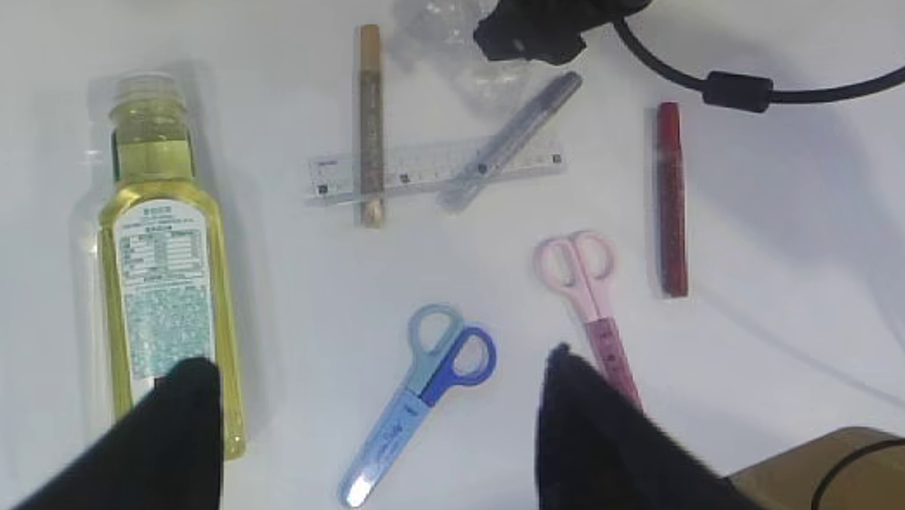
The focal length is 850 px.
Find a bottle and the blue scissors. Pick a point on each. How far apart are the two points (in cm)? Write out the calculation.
Bottle: at (167, 292), depth ~ 40.5 cm
Blue scissors: at (432, 375), depth ~ 48.0 cm
Offset in the image plane ~ 14.3 cm
Depth offset = 48.0 - 40.5 = 7.5 cm
Straight-line distance = sqrt(offset in the image plane**2 + depth offset**2) = sqrt(14.3**2 + 7.5**2) = 16.1 cm
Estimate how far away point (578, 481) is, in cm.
10.1
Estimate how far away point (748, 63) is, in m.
0.597
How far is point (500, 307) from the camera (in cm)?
50.5
